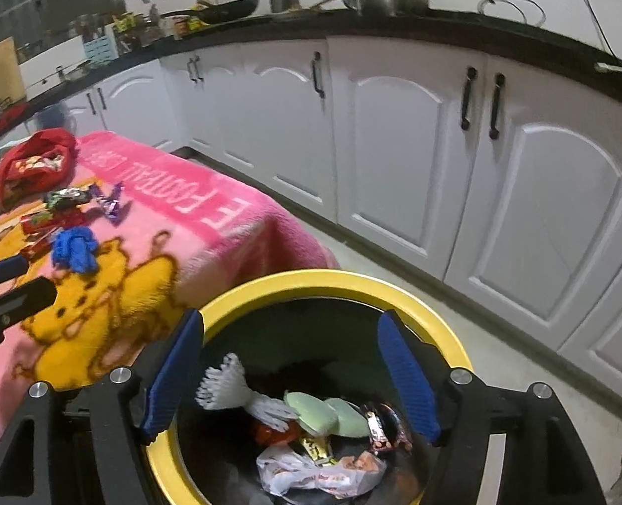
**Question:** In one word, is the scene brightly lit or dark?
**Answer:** Bright

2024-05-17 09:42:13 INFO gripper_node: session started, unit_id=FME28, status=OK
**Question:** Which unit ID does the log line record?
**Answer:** FME28

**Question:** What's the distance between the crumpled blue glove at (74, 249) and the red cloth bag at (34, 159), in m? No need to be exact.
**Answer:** approx. 0.35 metres

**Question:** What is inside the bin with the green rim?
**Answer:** The bin's rim is yellow; it holds assorted trash.

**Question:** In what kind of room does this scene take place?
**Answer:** It appears to be a kitchen with a row of cabinets and a dark countertop.

